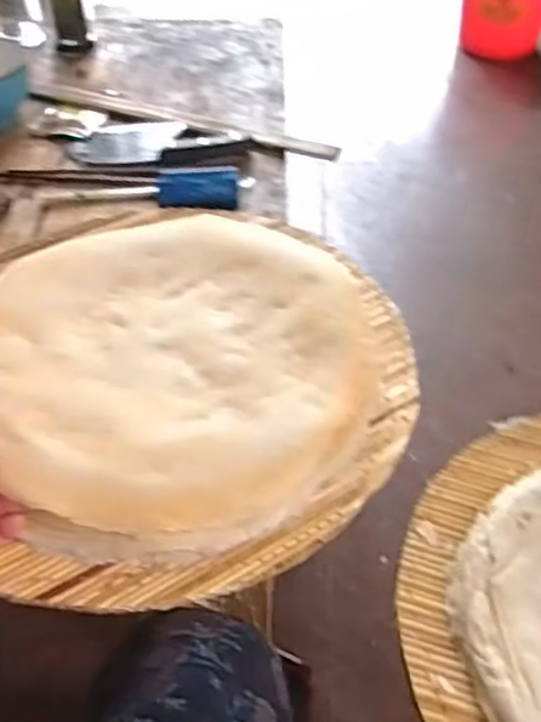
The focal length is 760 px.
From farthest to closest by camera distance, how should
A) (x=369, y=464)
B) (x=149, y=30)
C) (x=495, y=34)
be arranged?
(x=495, y=34)
(x=149, y=30)
(x=369, y=464)

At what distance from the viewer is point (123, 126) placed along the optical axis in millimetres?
998

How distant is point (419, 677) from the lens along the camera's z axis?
26.30 inches

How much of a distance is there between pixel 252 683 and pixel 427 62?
2320mm

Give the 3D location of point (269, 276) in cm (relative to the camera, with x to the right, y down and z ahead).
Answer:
(0.0, -7.8, 69.8)

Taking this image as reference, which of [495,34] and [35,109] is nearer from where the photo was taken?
[35,109]

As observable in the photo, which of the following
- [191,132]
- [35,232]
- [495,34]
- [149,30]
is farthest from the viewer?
[495,34]

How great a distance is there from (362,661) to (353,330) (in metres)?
0.543

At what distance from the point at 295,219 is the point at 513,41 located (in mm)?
1031

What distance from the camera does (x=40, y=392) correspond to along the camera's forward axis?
1.947ft

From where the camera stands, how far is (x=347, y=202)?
1.711m

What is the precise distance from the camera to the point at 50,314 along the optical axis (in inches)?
26.41

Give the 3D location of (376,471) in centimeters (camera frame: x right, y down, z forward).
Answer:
(8.2, 8.5, 58.6)

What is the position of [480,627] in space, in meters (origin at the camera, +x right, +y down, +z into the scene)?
(0.190, 0.241, 0.681)

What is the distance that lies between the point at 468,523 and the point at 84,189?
573mm

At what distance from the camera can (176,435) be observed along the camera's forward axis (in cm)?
55.7

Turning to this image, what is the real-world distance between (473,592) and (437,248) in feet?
3.365

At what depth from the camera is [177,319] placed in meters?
0.668

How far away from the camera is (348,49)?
8.346ft

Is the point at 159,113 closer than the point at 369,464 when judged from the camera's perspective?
No

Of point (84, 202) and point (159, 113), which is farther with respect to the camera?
point (159, 113)

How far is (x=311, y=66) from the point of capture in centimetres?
259.5

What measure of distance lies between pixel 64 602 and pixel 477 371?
0.991 m
